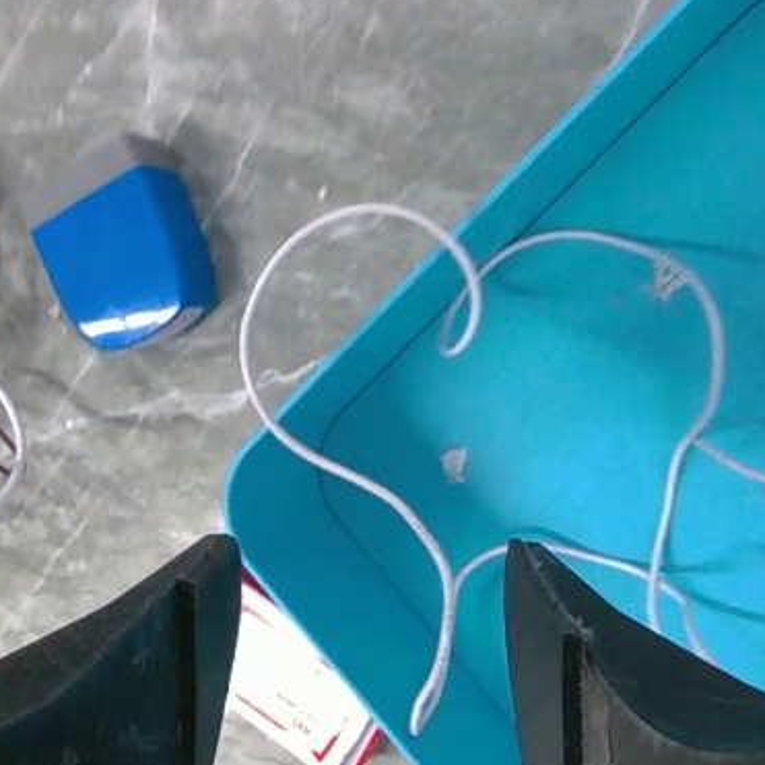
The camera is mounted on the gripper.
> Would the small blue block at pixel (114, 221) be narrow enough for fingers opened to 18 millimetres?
No.
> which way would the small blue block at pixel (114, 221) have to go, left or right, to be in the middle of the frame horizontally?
Right.
